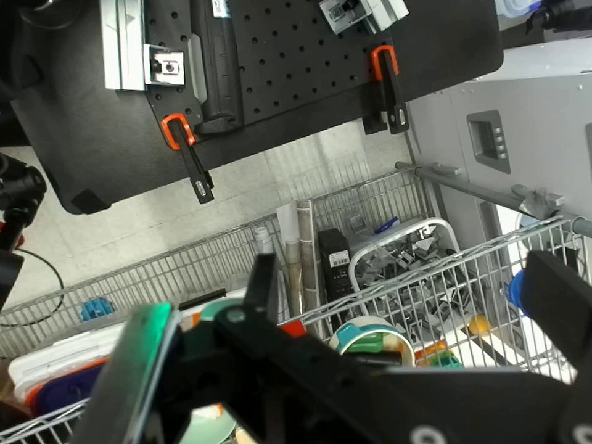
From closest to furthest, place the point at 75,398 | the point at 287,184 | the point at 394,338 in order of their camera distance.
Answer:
the point at 394,338, the point at 75,398, the point at 287,184

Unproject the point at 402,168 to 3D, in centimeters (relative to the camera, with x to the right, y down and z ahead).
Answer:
(32.6, -16.2, 135.8)

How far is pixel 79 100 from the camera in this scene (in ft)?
1.733

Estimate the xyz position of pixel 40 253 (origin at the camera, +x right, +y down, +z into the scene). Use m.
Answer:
(-0.693, 0.085, 1.272)

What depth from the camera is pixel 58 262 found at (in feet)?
4.221

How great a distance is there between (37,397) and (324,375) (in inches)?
45.13

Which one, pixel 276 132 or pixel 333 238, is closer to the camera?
pixel 276 132

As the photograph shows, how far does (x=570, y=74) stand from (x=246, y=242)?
0.899 meters

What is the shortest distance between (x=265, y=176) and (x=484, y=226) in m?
0.624

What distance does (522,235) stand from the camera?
79.2cm

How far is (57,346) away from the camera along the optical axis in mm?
1053

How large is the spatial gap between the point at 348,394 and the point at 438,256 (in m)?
1.227

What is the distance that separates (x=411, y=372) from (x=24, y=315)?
1440 millimetres

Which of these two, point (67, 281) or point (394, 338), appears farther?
point (67, 281)

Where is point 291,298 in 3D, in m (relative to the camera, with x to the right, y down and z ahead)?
(-0.010, 0.218, 1.285)

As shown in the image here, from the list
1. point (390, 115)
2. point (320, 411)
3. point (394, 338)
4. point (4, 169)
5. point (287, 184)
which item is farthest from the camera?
point (287, 184)

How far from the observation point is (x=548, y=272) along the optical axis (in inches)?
5.54

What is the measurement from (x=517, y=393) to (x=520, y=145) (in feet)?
2.774

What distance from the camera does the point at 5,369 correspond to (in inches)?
41.84

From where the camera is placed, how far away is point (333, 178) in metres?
1.378

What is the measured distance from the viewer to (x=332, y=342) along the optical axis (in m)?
0.675

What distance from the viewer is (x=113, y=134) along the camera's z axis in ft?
1.780
